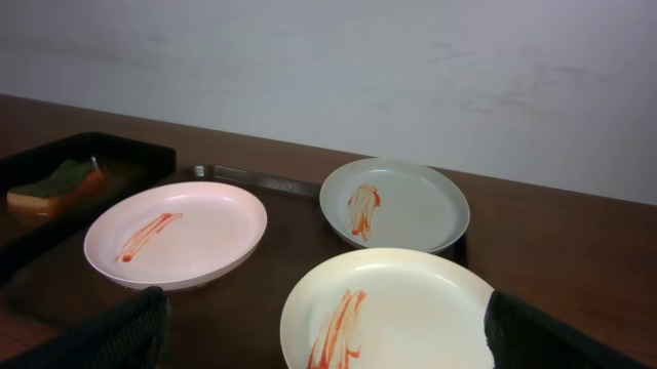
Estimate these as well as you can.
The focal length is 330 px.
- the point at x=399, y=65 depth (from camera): 56.3 cm
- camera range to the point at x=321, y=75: 60.5 cm
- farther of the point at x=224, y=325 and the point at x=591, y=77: the point at x=591, y=77
